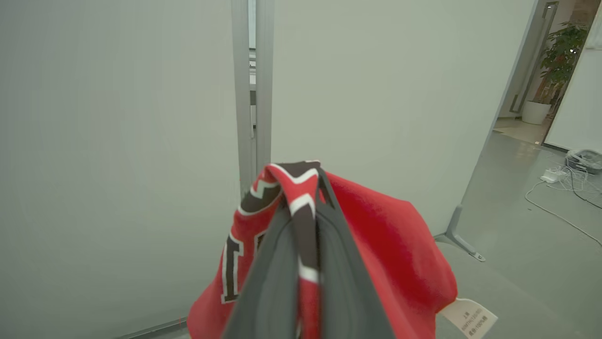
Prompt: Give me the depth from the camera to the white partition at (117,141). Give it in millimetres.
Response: 446 millimetres.

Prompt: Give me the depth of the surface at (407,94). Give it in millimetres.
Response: 710 millimetres.

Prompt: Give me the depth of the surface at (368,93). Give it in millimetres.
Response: 649 millimetres.

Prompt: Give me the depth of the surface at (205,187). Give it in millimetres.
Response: 559 millimetres.

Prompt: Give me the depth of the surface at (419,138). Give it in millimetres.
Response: 810 millimetres.

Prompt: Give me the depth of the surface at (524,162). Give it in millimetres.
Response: 2586 millimetres.

